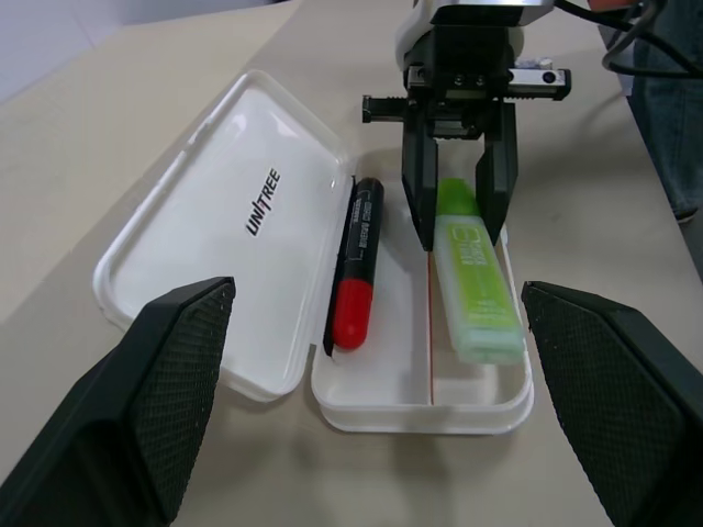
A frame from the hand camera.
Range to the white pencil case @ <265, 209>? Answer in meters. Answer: 0.214 m.
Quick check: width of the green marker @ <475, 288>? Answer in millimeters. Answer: 26 mm.
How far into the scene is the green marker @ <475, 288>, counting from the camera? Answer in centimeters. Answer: 17.3 cm.
